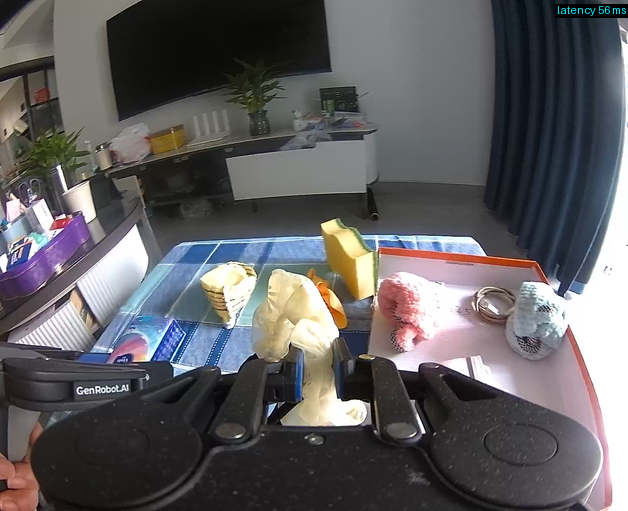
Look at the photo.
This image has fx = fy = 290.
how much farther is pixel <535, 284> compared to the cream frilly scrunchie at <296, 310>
About 107 millimeters
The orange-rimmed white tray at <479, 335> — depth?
About 291 millimeters
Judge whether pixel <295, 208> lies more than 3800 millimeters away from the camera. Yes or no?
No
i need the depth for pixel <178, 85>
About 1284 millimeters
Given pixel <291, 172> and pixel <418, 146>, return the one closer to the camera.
Pixel <291, 172>
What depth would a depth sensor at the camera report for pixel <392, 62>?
About 1191 millimeters
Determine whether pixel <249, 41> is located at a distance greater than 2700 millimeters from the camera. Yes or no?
No
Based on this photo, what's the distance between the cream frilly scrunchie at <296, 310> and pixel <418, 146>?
About 1622 millimeters
